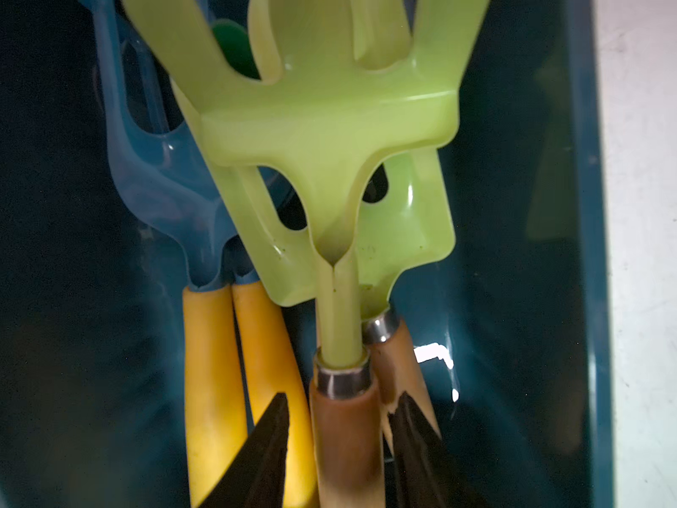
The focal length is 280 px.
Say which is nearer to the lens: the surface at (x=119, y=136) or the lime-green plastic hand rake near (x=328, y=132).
The lime-green plastic hand rake near (x=328, y=132)
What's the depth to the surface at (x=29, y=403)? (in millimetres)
90 millimetres
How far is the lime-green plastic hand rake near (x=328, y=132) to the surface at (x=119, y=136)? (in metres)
0.08 metres
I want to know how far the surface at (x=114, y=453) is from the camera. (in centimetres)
11 centimetres
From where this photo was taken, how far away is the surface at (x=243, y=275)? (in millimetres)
113 millimetres
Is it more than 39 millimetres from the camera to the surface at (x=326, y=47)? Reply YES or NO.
YES
